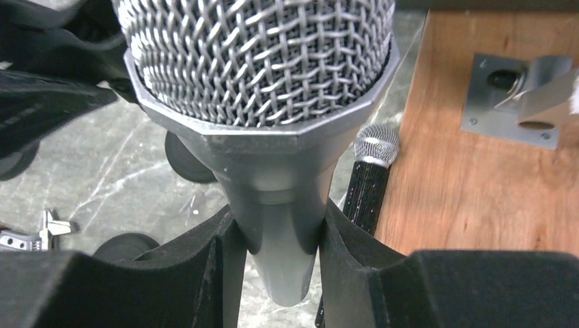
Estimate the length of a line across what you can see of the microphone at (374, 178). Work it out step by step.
Physical size ≈ 3.9 cm
Endpoints: (352, 172), (387, 182)
Apparent size = √((387 - 352)² + (182 - 172)²) = 36 px
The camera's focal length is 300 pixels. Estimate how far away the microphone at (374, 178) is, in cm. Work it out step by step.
Depth = focal length × physical size / apparent size = 300 × 3.9 / 36 = 32.5 cm
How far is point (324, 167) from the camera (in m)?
0.074
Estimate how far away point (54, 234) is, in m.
0.391
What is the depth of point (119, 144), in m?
0.417
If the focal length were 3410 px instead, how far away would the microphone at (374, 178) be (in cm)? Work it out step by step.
Depth = focal length × physical size / apparent size = 3410 × 3.9 / 36 = 369.4 cm
